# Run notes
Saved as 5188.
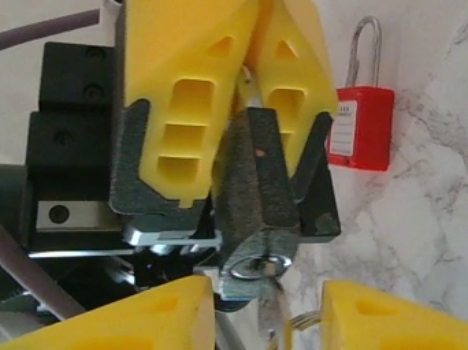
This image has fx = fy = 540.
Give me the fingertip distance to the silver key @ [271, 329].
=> 1.3 cm
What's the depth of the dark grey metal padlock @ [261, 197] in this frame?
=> 9.9 cm
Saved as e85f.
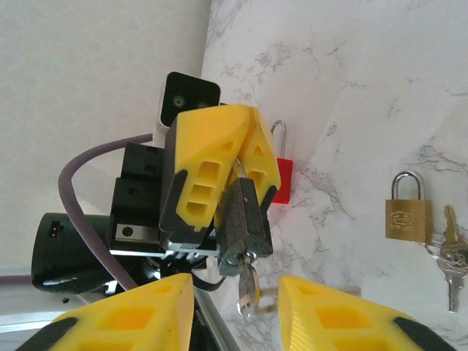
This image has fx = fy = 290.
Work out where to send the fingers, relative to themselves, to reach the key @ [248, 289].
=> 0.4 cm right, then 0.7 cm down, then 0.7 cm forward
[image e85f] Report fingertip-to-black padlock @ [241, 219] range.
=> 2.5 cm
